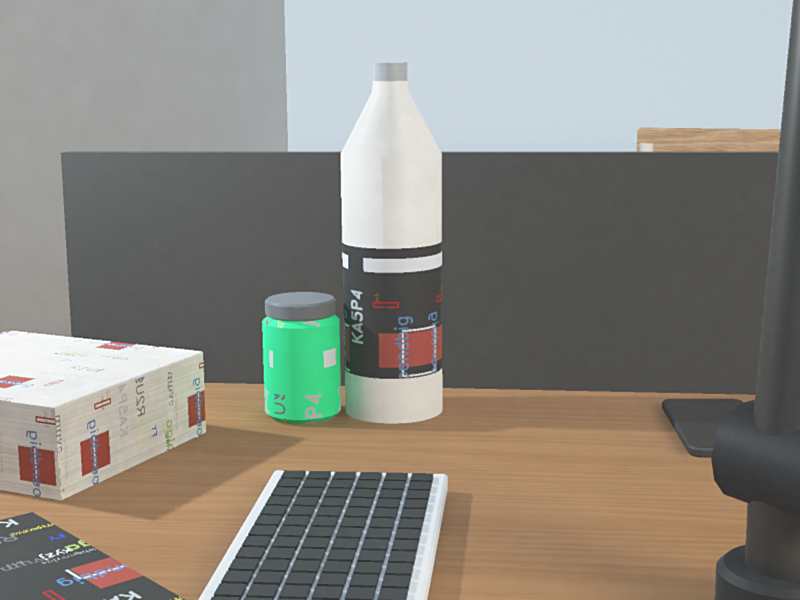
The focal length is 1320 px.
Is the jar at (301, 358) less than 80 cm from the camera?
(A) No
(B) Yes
(A)

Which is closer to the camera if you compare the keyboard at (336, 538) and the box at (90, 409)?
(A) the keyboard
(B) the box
(A)

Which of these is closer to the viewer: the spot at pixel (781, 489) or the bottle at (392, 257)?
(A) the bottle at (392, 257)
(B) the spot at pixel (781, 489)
(B)

